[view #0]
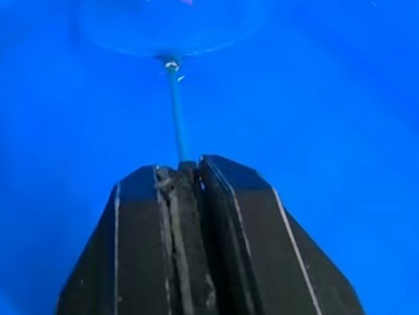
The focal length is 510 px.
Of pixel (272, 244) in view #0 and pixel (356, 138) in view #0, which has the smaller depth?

pixel (272, 244) in view #0

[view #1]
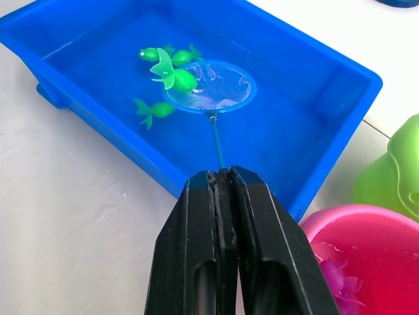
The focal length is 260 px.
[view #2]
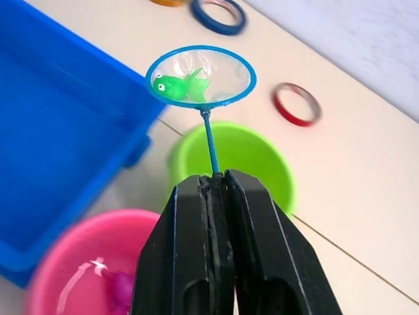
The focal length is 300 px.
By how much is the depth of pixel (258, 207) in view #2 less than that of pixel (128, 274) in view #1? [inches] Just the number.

5.0

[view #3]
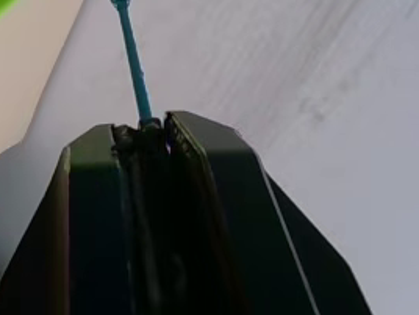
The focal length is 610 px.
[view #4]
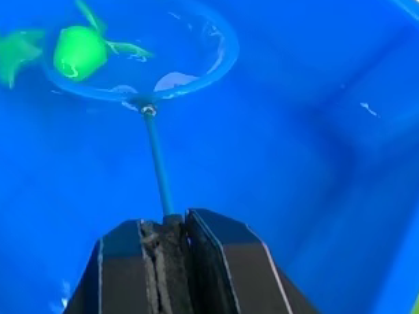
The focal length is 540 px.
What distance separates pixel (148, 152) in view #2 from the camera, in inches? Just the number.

12.6

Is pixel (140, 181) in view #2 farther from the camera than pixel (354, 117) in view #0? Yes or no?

yes

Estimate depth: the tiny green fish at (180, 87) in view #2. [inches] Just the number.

7.7

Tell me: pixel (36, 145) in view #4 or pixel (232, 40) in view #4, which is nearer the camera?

pixel (36, 145) in view #4

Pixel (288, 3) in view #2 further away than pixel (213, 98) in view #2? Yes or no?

yes

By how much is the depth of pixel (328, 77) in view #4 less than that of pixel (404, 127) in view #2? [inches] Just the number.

12.6

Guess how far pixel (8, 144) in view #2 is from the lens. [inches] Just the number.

10.6

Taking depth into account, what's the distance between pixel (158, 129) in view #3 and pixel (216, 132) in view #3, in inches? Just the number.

0.5

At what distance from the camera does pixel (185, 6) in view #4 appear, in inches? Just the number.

9.5

